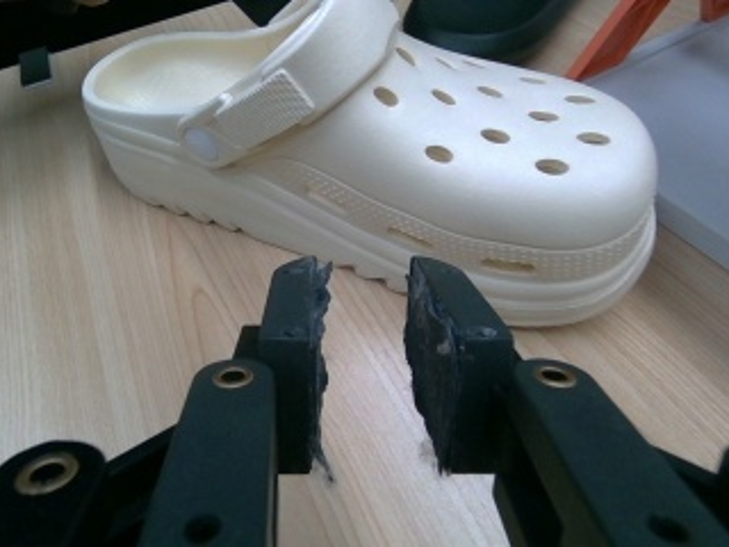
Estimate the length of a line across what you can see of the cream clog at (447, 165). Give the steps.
Actual size ≈ 24.4 cm
Edges: (122, 50), (653, 238)
Apparent size = √((653 − 122)² + (238 − 50)²) = 563 px
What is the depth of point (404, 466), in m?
0.169
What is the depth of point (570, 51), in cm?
30.8
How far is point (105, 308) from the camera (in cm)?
22.1
